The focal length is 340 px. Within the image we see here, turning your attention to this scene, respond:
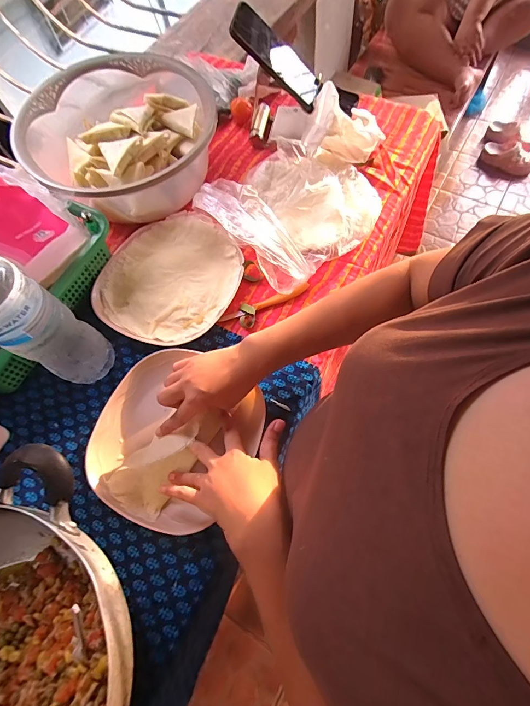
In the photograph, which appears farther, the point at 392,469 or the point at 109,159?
the point at 109,159

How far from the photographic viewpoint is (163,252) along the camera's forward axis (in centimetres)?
58.0

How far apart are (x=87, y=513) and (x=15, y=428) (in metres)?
0.166

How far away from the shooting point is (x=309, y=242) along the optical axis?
1.736ft

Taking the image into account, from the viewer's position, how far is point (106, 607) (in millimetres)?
303

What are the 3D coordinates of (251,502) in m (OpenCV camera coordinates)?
(-0.012, 0.143, 0.323)

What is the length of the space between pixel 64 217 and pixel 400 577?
21.57 inches

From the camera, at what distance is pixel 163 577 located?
39.3cm

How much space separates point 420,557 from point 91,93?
3.651 feet

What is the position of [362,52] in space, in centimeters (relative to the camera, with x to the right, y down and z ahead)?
(46.4, -141.6, 162.3)

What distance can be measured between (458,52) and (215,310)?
1.603 metres

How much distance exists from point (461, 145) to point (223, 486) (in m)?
2.137

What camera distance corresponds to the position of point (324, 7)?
110.5 centimetres

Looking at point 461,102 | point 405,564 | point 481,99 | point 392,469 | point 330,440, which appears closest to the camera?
point 405,564

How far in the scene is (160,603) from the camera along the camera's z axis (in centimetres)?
38.2

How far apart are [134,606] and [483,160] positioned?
2196 millimetres

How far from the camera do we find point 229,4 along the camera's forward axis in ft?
3.165

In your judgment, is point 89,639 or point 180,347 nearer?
point 89,639

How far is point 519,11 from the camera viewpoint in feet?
4.369

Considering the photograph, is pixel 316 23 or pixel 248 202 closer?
pixel 248 202

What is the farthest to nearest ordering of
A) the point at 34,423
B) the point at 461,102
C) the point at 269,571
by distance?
the point at 461,102 → the point at 34,423 → the point at 269,571

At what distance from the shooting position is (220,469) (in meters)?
0.368

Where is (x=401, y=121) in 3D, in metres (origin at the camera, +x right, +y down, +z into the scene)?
(0.258, -0.433, 0.637)
